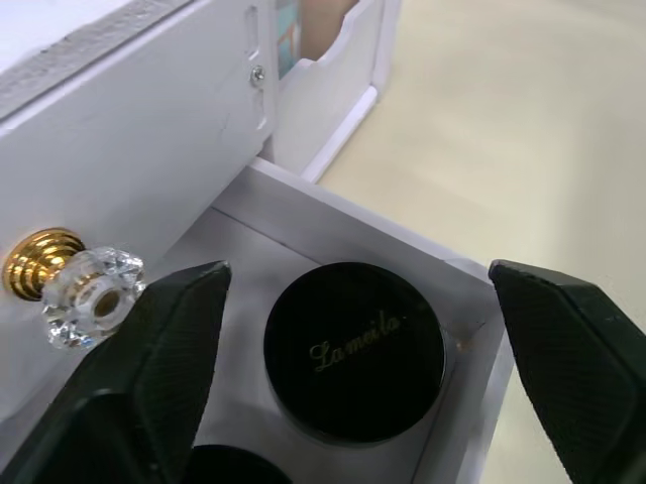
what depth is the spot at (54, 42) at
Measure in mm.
58 mm
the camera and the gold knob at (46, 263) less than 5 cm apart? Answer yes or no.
no
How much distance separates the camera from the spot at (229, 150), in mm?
109 mm
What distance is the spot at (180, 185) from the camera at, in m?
0.095 m
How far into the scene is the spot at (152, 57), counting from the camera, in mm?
74 mm
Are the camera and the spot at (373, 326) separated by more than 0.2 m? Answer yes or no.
no
